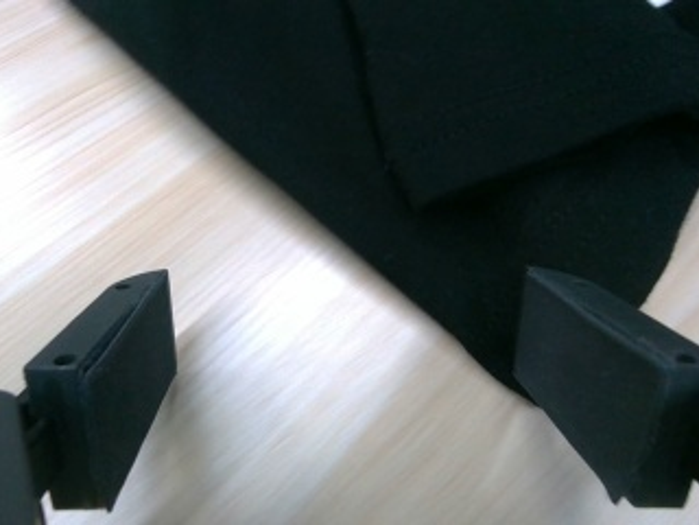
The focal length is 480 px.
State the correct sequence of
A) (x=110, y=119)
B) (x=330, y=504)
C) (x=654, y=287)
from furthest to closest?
(x=110, y=119) > (x=654, y=287) > (x=330, y=504)

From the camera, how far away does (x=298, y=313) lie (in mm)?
122

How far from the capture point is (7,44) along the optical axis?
0.16 meters

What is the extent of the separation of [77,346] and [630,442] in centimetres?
7.9

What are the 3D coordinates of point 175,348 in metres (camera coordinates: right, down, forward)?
(-0.043, 0.021, 0.113)

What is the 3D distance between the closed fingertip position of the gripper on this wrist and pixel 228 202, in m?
0.04

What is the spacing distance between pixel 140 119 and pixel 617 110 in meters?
0.14

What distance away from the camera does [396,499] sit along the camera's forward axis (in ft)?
0.34

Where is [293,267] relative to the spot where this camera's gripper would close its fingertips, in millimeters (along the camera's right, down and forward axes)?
(-14, -6, 15)

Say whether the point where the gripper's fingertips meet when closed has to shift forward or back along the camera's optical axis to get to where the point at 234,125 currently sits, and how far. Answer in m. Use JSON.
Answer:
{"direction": "forward", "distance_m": 0.025}

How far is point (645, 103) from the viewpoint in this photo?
5.64 inches

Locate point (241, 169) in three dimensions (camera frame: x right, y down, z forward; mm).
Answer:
(-32, -27, 136)

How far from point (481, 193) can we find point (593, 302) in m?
0.06

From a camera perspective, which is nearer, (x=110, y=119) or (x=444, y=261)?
(x=444, y=261)

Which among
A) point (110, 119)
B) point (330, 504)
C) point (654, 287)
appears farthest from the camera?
point (110, 119)

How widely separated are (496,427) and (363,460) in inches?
1.26

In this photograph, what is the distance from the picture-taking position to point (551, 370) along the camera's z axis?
0.289 ft

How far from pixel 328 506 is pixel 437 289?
0.05 metres

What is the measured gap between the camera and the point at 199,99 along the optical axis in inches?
5.66

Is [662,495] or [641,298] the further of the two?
[641,298]

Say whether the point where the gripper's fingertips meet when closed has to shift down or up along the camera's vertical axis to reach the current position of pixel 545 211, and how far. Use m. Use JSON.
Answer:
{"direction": "up", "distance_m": 0.021}

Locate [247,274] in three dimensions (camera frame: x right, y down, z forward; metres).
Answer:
(-0.028, 0.003, 0.126)

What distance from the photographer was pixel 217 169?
0.14 metres

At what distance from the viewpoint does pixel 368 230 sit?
0.12 meters

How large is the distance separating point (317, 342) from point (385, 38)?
105 millimetres

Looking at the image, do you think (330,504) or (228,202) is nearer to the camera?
(330,504)

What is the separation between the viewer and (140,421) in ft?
0.25
